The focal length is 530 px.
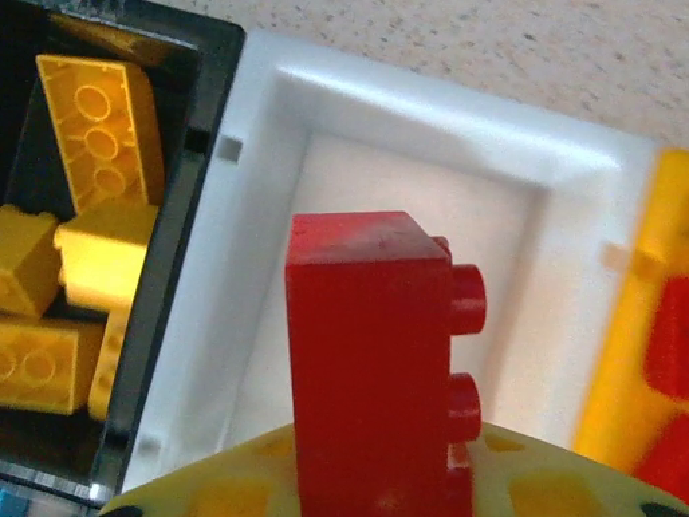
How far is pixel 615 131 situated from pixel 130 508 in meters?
0.14

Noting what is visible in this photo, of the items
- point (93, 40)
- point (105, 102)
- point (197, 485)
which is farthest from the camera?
point (105, 102)

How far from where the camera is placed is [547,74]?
216 millimetres

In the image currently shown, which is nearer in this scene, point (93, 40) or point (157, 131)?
point (93, 40)

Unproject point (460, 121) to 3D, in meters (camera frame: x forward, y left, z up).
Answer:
(0.147, -0.033, 0.039)

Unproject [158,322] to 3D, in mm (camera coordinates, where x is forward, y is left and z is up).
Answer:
(153, 53, -18)

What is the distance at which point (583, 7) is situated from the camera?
0.21 metres

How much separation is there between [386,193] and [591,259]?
0.320 ft

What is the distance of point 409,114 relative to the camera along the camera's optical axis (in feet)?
0.49

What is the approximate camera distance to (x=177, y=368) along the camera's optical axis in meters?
0.15

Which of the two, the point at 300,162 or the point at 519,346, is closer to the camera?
the point at 519,346

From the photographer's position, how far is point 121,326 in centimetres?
20.9

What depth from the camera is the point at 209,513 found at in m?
0.07

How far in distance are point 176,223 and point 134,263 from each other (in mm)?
49

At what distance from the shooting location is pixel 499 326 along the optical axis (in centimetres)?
22.0

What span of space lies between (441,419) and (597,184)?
10.8 centimetres

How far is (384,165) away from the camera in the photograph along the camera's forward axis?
221mm

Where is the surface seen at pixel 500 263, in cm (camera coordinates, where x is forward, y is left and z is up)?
(21.9, -6.6, -0.2)

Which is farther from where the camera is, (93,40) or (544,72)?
(544,72)

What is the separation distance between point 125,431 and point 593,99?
214 millimetres

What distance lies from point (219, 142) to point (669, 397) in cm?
18.8

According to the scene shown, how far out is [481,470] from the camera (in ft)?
0.23

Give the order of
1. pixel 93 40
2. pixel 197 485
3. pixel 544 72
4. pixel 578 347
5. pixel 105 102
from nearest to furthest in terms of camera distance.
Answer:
pixel 197 485 → pixel 578 347 → pixel 93 40 → pixel 105 102 → pixel 544 72
